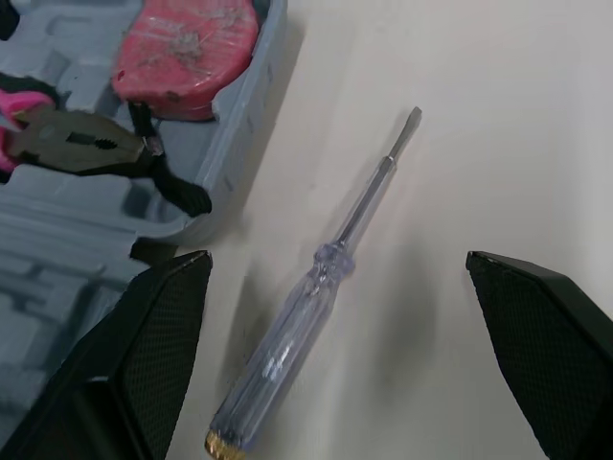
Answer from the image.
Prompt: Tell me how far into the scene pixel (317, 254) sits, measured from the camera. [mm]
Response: It's about 117 mm away.

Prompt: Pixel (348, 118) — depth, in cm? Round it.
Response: The depth is 14 cm.

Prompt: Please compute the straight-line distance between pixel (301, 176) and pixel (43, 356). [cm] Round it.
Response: 10 cm or so.

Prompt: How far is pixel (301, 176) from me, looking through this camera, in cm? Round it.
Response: I'd say 14 cm.

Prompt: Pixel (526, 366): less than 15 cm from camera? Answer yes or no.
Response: yes

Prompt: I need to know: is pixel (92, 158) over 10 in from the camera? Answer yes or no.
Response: no

